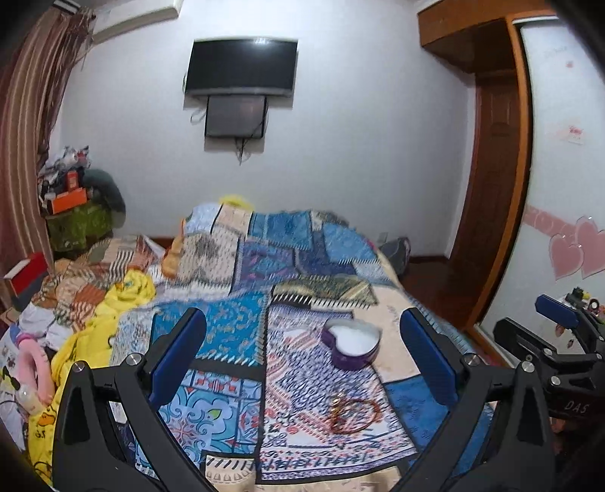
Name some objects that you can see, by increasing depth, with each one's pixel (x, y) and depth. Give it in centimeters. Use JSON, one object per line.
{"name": "purple heart-shaped box", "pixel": [354, 344], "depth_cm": 33.3}
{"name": "wall-mounted television", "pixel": [260, 66], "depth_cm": 116.4}

